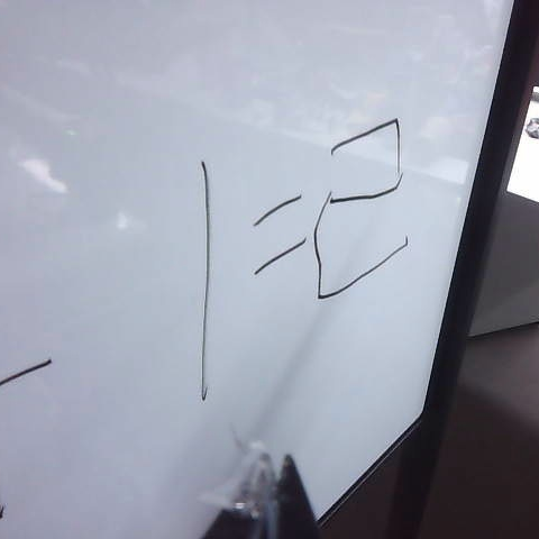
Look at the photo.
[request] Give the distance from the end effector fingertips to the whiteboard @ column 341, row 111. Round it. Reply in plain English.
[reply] 21 cm.
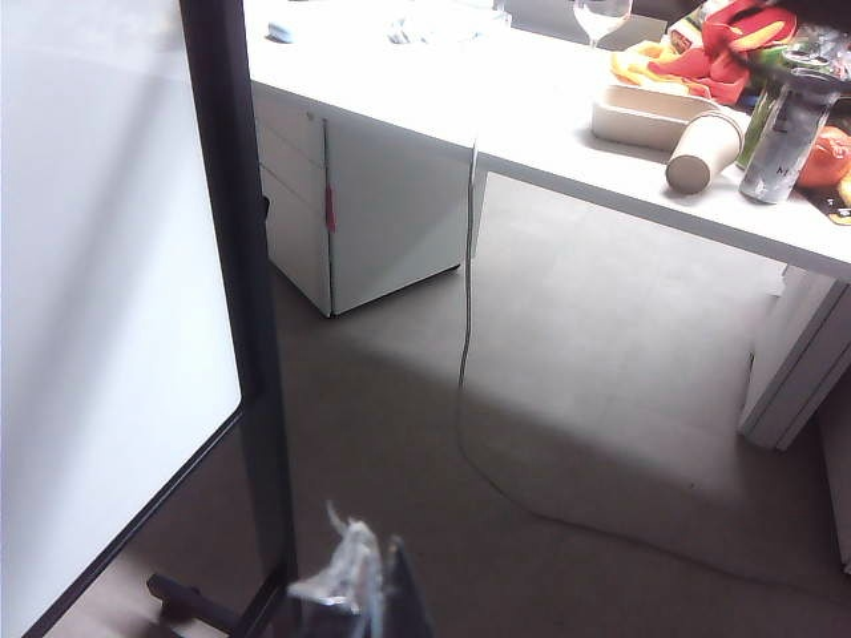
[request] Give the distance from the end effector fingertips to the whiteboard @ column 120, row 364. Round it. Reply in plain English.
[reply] 35 cm.
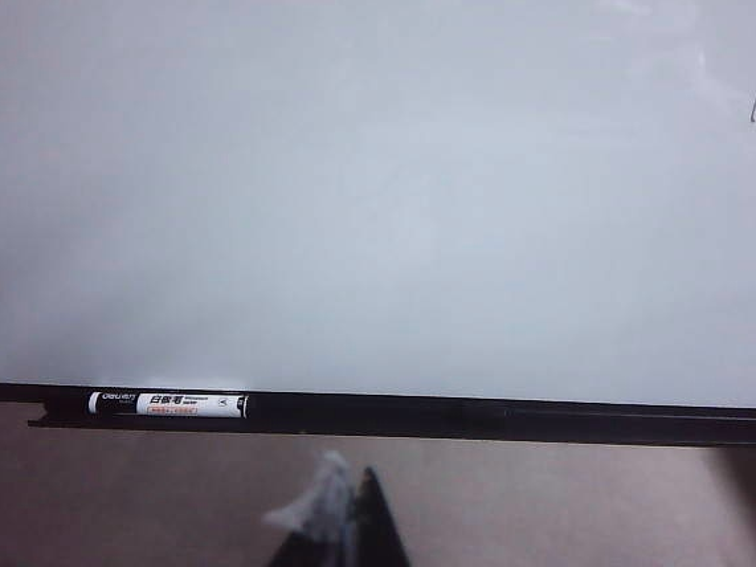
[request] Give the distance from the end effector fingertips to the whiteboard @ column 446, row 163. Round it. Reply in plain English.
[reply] 31 cm.
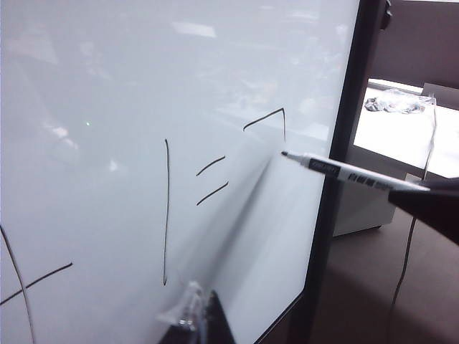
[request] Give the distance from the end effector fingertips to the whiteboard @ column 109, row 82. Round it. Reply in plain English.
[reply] 13 cm.
